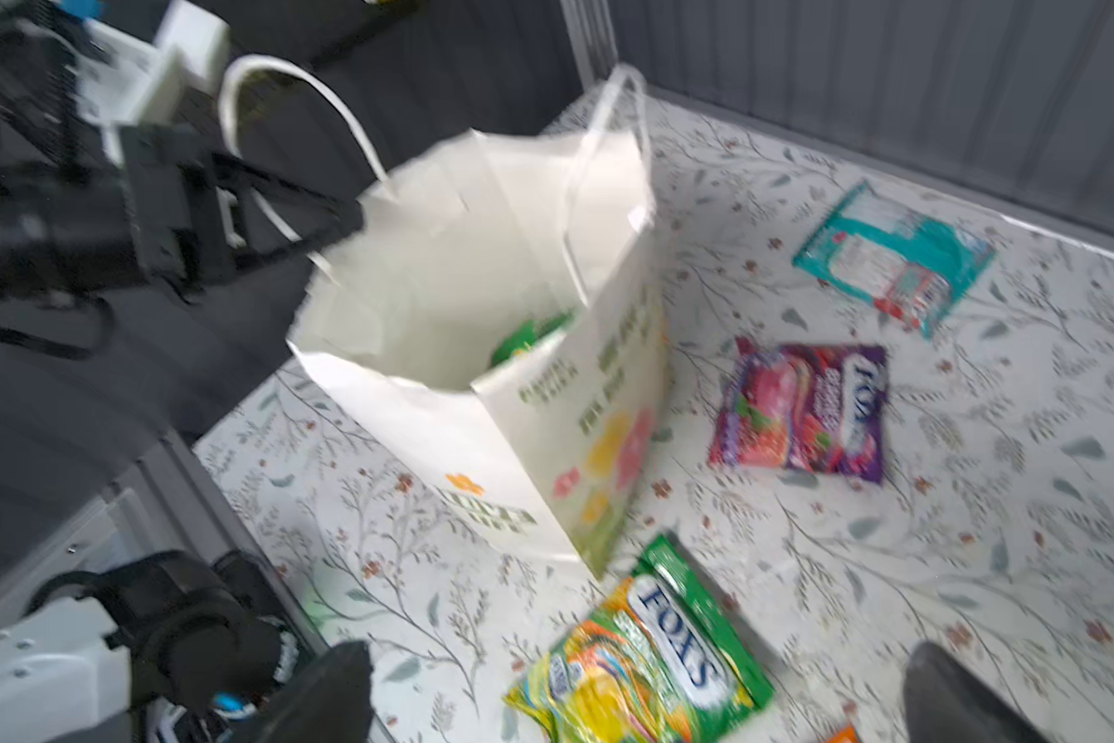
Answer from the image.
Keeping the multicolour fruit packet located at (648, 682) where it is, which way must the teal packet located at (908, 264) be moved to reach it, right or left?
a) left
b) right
a
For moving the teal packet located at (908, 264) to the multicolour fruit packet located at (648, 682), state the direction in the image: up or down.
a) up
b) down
b
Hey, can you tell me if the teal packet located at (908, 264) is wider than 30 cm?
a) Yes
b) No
b
